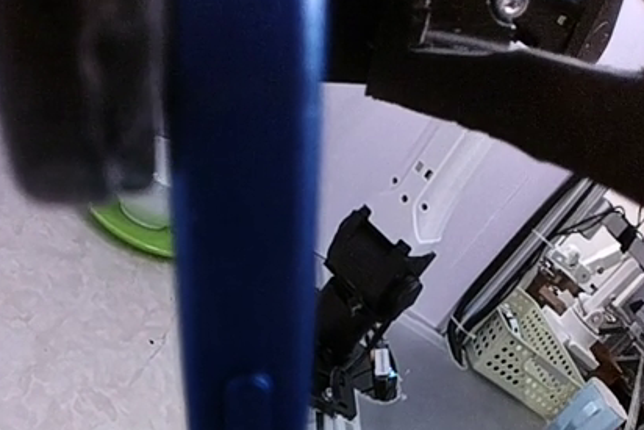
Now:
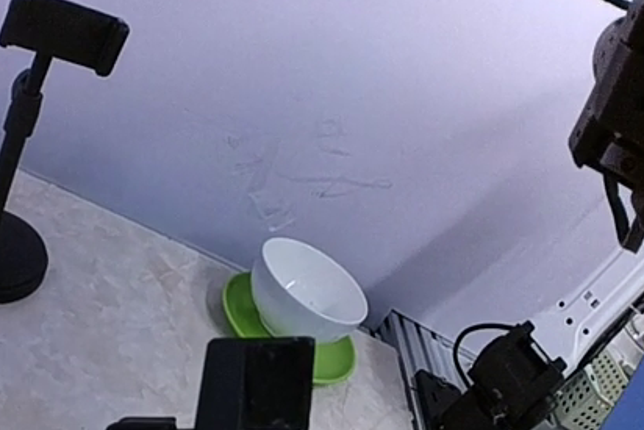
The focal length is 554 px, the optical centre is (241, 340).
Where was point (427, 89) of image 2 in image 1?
hidden
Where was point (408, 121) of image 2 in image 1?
hidden
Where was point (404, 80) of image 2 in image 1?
hidden
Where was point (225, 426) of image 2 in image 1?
on the gripper
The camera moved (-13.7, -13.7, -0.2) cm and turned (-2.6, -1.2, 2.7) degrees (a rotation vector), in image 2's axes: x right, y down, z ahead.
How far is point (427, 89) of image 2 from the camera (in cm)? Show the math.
In image 1: hidden, so can't triangulate
Depth ≈ 54.1 cm
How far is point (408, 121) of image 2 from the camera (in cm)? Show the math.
In image 1: hidden, so can't triangulate
Depth ≈ 56.6 cm
